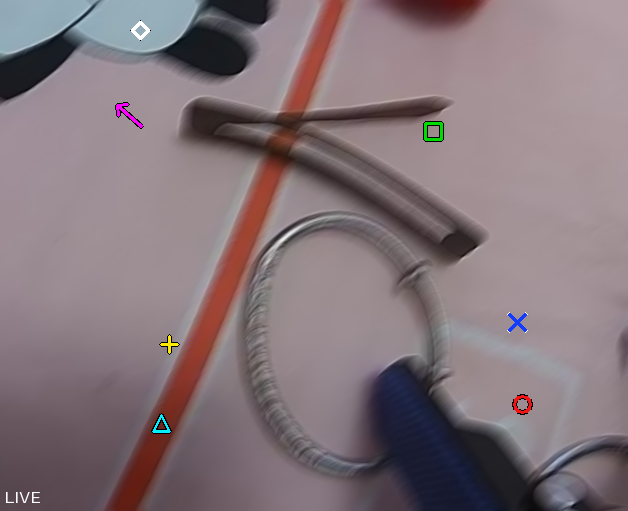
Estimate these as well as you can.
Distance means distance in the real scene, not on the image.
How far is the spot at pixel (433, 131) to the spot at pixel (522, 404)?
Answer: 6.9 cm
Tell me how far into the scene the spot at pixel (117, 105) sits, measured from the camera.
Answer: 12.9 cm
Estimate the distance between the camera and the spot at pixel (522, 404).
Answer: 13.4 cm
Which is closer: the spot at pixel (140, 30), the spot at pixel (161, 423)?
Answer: the spot at pixel (161, 423)
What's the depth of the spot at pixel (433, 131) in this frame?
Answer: 14.7 cm
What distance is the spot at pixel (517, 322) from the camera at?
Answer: 13.9 cm
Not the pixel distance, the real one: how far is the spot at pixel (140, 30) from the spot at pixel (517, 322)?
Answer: 11.6 cm
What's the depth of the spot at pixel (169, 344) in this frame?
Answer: 11.6 cm
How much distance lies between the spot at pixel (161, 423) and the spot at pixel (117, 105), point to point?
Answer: 7.1 cm
